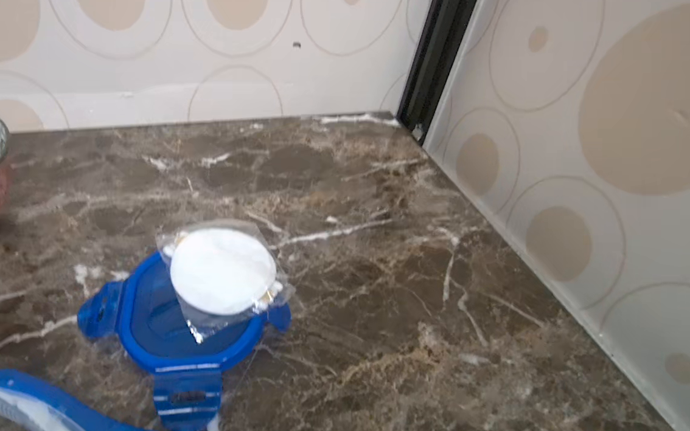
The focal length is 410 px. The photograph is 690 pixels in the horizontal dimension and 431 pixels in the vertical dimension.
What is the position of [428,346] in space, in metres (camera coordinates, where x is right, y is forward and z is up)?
(0.046, 0.248, -0.072)

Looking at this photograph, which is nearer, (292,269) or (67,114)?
(292,269)

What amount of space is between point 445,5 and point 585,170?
7.70 inches

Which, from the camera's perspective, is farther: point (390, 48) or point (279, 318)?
point (390, 48)

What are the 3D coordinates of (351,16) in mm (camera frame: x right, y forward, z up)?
(1, 442, 182)

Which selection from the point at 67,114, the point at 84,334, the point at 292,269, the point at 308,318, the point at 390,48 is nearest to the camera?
the point at 84,334

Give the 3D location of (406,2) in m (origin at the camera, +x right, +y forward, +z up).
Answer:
(0.054, 0.458, 0.195)

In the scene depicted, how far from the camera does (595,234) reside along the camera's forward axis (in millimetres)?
353

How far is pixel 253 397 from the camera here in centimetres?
19.6

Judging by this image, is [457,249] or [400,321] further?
[457,249]

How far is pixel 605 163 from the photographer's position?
0.348 meters

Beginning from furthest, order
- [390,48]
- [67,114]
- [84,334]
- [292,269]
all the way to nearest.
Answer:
[390,48] > [67,114] > [292,269] > [84,334]

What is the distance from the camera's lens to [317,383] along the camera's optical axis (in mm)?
212

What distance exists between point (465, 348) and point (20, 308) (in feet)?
0.855

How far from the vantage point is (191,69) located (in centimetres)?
40.2

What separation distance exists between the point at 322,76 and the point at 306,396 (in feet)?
1.124

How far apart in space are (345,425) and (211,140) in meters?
0.267

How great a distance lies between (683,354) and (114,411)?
342 mm

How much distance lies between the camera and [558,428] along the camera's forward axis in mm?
228

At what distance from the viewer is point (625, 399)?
0.828 feet

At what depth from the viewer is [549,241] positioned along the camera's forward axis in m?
0.386

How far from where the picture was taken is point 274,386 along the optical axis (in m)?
0.203

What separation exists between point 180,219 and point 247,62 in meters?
0.202
